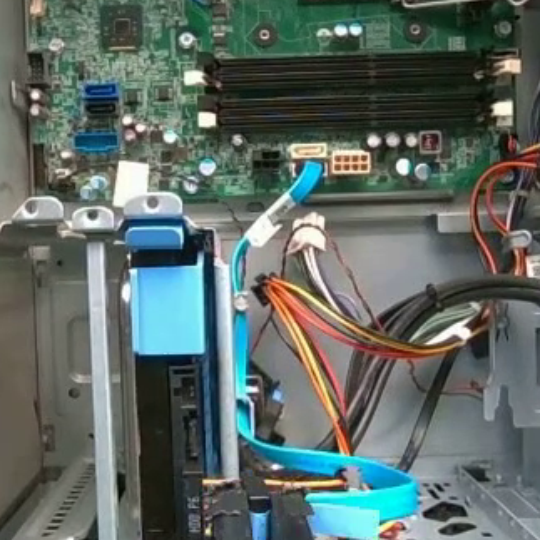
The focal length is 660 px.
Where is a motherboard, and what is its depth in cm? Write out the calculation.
Location: (229, 30)
Edge pixels: (29, 35), (514, 35)
Size in the image = 514 − 29 = 485 px
True size ≈ 24.3 cm
Depth = focal length × true size / size in the image = 660 × 24.3 / 485 = 33.1 cm
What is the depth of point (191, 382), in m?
0.20
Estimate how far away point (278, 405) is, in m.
0.33
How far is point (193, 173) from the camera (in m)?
0.33
